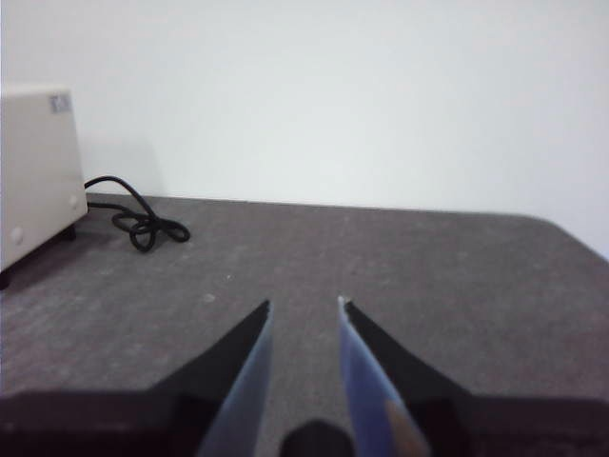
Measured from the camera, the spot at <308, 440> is 0.30 m away.
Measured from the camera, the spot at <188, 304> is 0.46 m away.
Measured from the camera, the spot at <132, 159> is 0.77 m away.
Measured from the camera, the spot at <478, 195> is 0.77 m away.
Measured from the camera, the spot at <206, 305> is 0.46 m away.
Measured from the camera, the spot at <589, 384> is 0.37 m away.
